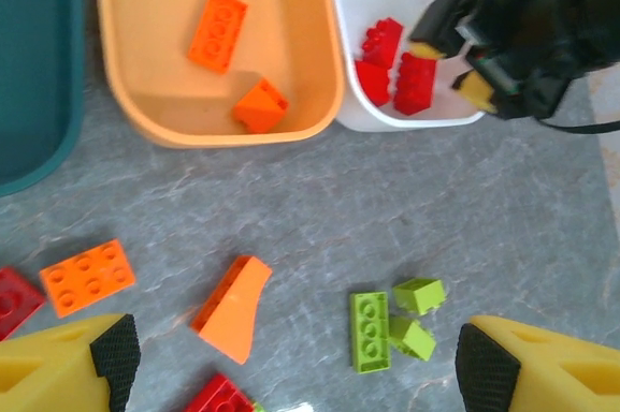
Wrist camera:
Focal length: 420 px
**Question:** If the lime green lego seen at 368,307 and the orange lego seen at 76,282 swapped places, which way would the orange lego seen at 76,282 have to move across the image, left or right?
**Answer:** right

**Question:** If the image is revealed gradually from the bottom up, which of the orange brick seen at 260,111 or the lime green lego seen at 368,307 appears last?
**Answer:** the orange brick

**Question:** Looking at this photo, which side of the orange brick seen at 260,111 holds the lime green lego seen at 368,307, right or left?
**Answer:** right

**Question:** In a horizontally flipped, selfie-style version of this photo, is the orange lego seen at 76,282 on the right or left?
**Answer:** right

